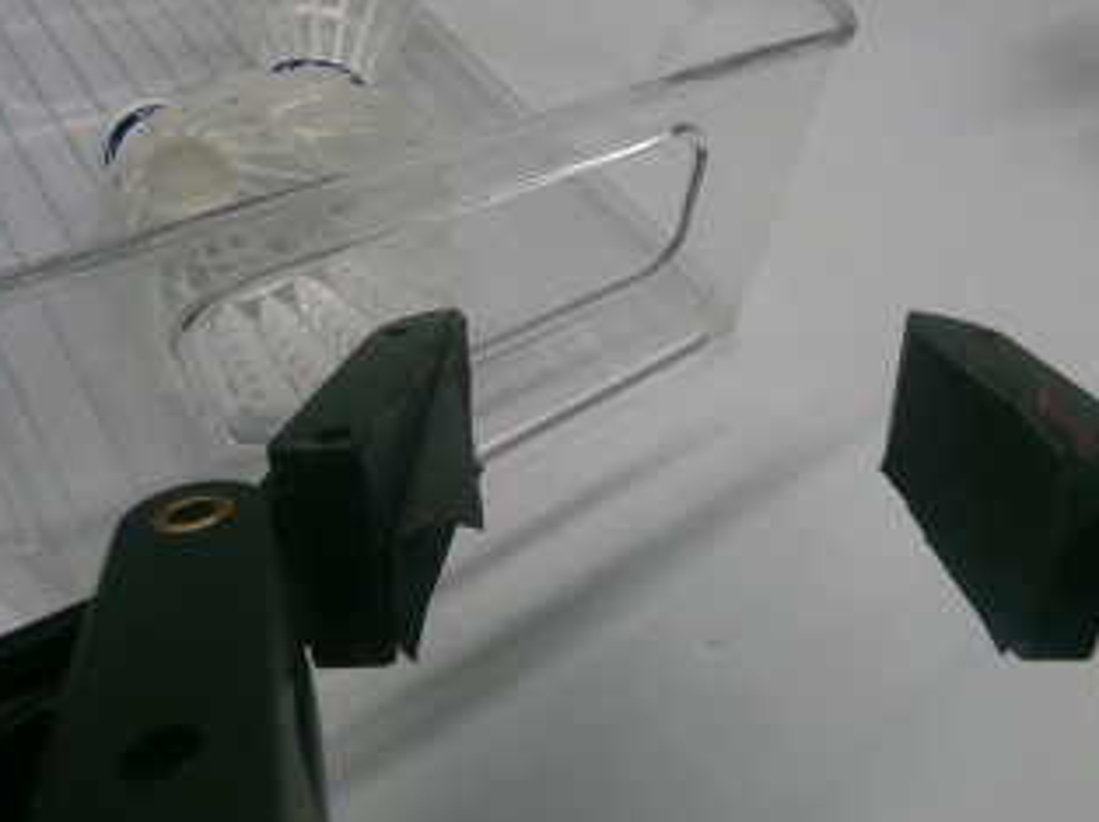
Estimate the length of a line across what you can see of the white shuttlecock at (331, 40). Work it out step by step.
True span ≈ 3.6 cm
Edges: (243, 40), (397, 40)
Span in the image = 397 - 243 = 154 px
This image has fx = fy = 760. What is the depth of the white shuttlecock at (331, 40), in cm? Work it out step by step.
Depth = focal length · true span / span in the image = 760 · 3.6 / 154 = 17.8 cm
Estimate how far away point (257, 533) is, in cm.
6.9
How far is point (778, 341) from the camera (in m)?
0.194
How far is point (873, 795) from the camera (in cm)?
13.2
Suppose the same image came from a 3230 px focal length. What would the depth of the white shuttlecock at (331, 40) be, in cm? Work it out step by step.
Depth = focal length · true span / span in the image = 3230 · 3.6 / 154 = 75.5 cm
